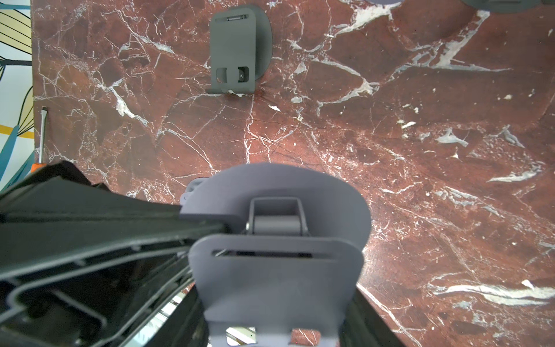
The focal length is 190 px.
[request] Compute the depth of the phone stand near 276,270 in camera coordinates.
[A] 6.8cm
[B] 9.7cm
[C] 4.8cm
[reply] A
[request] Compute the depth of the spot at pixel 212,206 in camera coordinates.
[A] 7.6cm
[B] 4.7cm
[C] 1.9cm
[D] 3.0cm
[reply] A
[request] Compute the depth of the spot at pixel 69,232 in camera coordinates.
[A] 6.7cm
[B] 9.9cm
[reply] A
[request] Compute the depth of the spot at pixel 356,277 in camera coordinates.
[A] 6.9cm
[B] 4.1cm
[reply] A
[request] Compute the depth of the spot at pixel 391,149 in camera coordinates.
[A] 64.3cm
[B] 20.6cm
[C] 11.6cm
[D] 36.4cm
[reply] B
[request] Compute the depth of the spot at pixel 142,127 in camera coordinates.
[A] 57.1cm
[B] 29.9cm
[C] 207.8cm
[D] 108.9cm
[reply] B
